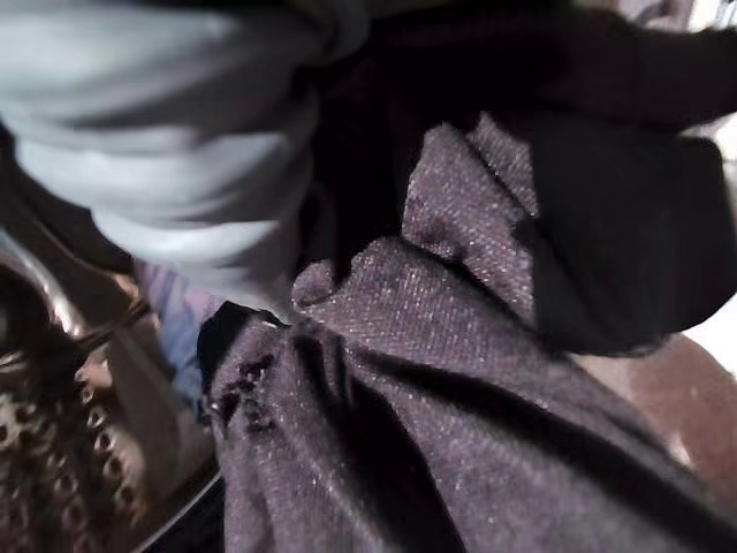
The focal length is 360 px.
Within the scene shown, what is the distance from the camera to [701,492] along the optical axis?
65mm

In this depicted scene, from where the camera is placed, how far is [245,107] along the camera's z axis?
2.22 inches

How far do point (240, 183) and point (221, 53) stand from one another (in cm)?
1.9

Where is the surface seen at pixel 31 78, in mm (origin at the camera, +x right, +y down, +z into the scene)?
(-42, -28, 47)

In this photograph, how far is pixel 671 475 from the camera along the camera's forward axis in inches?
2.62

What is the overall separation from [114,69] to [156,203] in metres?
0.022

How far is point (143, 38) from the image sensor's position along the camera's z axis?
0.045m

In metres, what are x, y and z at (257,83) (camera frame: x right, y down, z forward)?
(-0.014, -0.032, 0.055)

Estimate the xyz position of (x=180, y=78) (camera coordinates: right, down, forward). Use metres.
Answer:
(-0.023, -0.029, 0.049)

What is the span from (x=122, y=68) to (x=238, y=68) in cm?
1.5

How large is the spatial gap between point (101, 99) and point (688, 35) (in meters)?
0.122

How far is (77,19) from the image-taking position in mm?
43

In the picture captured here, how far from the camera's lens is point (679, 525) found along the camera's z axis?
6.4 centimetres

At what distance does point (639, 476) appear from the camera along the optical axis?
0.067 meters

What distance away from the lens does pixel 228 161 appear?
6.1 cm

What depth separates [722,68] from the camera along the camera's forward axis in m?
0.084
